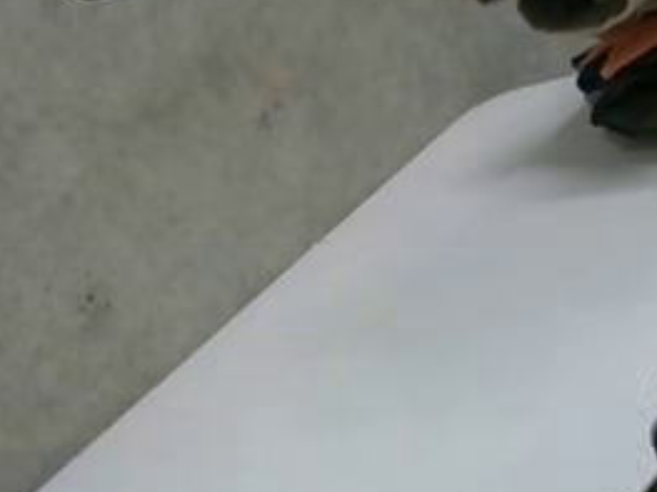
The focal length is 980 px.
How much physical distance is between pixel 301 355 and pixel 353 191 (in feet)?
0.85

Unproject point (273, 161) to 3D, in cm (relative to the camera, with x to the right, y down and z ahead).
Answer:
(-4.2, -6.8, 79.9)

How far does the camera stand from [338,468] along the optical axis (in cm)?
47.3

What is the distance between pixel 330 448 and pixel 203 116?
34.7 centimetres

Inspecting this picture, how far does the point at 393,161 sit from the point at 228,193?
177 mm

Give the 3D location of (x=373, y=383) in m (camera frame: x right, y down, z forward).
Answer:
(0.025, 0.073, 0.531)

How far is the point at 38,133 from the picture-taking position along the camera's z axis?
0.68m

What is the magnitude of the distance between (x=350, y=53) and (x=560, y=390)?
0.50 metres

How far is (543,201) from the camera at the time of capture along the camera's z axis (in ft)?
2.09

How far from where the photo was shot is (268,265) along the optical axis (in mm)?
787

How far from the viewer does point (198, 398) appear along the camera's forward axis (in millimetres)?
651

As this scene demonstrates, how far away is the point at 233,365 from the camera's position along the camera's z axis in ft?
2.19

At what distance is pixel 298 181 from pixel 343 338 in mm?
234

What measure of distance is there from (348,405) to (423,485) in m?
0.11

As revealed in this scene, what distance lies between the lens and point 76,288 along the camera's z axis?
69.0 centimetres

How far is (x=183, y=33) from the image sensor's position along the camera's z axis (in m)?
0.76

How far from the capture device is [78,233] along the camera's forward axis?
694mm

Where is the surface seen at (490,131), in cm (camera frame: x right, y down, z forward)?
(14.2, -10.1, 84.6)
